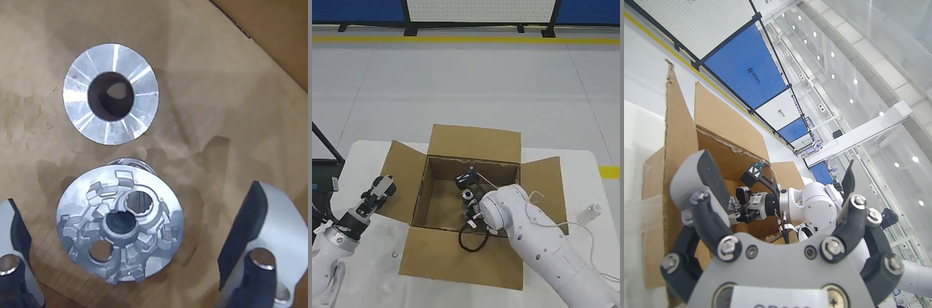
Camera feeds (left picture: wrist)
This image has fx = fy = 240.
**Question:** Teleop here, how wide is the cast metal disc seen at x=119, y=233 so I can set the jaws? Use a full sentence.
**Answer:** Edge to edge, the cast metal disc seen at x=119, y=233 spans 5.4 centimeters.

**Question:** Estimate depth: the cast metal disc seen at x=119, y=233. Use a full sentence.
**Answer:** The camera sees the cast metal disc seen at x=119, y=233 at a depth of 10.5 centimeters.

